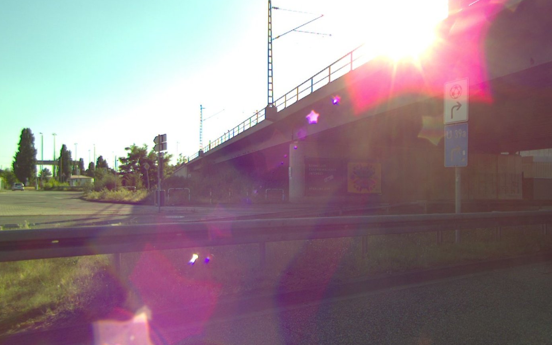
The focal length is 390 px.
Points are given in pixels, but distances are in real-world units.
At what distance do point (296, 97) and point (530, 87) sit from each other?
44.6ft

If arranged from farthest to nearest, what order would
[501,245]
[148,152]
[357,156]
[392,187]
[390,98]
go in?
[148,152] → [392,187] → [357,156] → [390,98] → [501,245]

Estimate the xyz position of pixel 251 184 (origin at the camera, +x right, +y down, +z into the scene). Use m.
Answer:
(-2.34, 1.07, 36.57)

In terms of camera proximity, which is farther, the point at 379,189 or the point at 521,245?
the point at 379,189

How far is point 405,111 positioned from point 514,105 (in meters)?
5.02

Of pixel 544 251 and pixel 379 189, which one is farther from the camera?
pixel 379 189

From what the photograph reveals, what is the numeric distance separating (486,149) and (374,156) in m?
15.5

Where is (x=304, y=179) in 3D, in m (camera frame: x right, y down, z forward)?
(2.24, 0.54, 30.76)

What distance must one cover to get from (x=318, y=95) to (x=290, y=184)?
9.77 m

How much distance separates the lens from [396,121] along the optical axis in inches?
944

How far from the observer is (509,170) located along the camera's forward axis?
138 ft

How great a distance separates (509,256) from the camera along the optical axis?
292 inches

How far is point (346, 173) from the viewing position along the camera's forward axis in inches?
1282

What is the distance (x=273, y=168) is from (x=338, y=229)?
70.5 meters

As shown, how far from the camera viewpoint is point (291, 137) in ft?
106

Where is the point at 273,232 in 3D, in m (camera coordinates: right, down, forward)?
(-0.04, 0.79, 5.37)

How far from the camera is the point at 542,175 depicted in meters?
45.7

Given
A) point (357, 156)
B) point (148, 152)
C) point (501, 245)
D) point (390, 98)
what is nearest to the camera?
point (501, 245)

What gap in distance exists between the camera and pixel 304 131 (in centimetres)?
2949

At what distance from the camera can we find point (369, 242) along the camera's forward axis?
7.64 meters

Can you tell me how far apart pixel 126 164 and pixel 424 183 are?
37.3m

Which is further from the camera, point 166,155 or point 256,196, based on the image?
point 166,155

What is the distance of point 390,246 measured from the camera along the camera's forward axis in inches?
291
